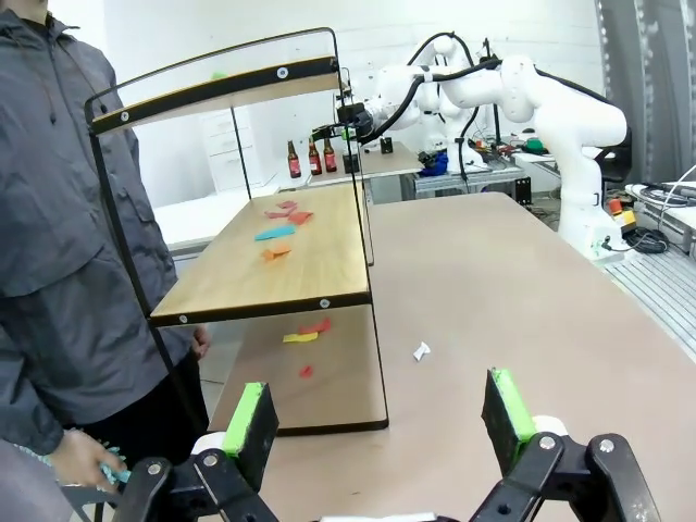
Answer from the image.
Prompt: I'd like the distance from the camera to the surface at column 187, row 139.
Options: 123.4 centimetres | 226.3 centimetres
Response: 226.3 centimetres

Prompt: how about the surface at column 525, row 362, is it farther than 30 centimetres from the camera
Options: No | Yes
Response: Yes

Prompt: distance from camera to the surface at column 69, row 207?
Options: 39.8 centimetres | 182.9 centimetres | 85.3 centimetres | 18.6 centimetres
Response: 39.8 centimetres

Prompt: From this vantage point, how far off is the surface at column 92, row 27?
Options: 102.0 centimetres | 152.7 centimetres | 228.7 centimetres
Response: 152.7 centimetres

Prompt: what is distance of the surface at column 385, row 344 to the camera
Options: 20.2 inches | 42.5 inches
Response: 20.2 inches

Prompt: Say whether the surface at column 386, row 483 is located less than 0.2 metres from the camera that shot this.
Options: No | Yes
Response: No

